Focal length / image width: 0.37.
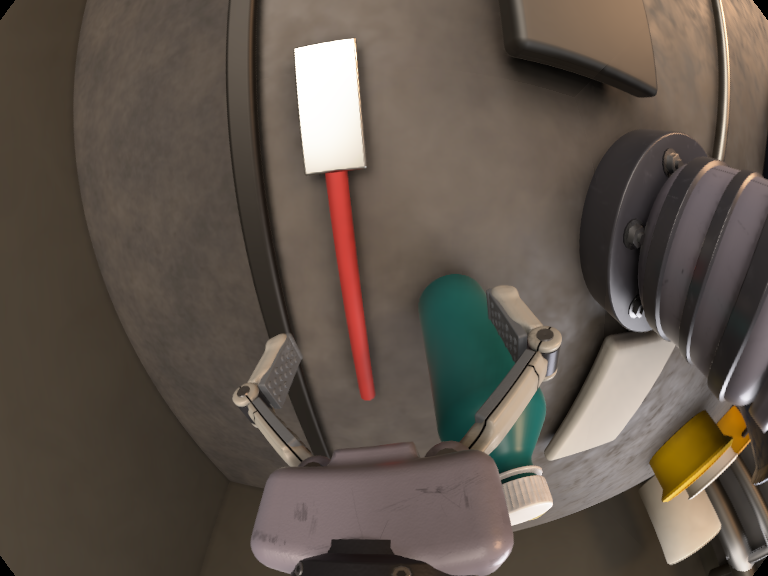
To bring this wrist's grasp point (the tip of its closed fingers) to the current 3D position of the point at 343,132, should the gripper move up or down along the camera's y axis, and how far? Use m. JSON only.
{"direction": "up", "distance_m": 0.122}

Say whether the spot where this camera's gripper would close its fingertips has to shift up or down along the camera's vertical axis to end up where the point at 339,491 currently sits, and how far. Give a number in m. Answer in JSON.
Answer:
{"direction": "down", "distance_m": 0.025}

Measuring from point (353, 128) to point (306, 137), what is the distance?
0.033 m

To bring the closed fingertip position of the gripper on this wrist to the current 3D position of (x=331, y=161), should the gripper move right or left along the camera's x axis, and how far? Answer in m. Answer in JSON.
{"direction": "left", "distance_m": 0.038}

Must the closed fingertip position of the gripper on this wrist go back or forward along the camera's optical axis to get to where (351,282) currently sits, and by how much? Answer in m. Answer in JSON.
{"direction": "forward", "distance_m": 0.088}

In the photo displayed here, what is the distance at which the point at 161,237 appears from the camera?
94.5cm

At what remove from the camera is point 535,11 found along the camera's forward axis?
3.79 inches

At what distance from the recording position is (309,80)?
5.98 inches

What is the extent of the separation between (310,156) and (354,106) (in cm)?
4.6

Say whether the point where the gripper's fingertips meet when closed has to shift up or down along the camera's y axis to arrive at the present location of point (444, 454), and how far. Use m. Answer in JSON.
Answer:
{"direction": "down", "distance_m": 0.018}

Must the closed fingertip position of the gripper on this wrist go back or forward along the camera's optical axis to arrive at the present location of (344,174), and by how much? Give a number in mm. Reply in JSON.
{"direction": "forward", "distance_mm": 54}

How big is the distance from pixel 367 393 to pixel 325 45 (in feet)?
1.000

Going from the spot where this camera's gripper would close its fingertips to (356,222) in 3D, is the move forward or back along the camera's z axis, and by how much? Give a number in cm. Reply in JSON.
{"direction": "forward", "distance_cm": 8.3}

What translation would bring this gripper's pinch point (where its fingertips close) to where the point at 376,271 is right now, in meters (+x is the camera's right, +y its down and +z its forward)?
(-0.008, -0.031, 0.101)

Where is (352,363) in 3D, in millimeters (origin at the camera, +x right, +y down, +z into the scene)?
(-32, 76, 275)

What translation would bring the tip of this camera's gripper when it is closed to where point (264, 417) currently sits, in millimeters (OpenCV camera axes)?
(-42, 27, -45)

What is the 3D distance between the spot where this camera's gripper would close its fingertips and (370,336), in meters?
0.134

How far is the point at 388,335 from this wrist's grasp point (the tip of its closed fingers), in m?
0.133

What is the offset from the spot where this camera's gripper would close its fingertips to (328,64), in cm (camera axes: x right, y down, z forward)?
(-3.9, -16.9, 1.9)

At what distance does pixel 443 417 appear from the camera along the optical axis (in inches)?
4.93
